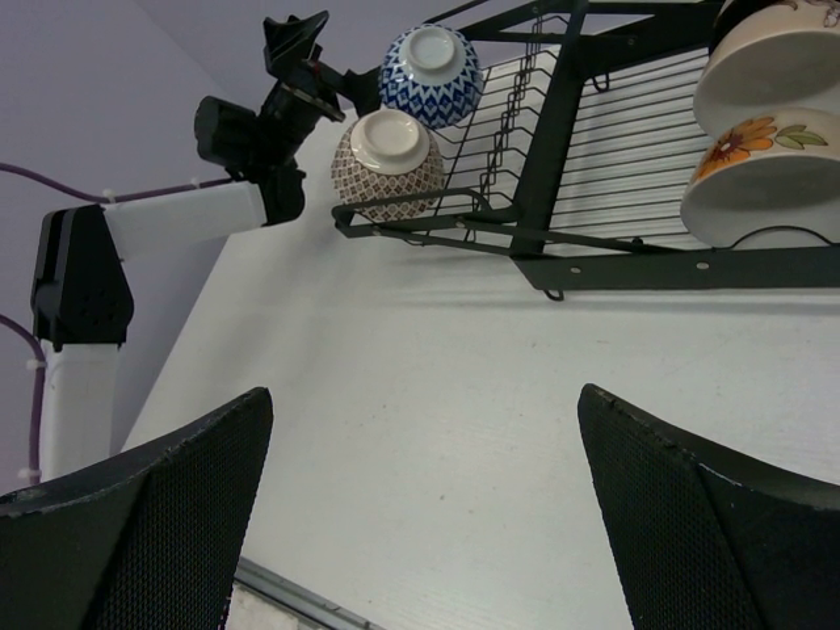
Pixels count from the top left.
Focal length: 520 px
right shift needed to reach the rack at 578,197? (Y/N)
Not visible? Then just say n/a. -> Y
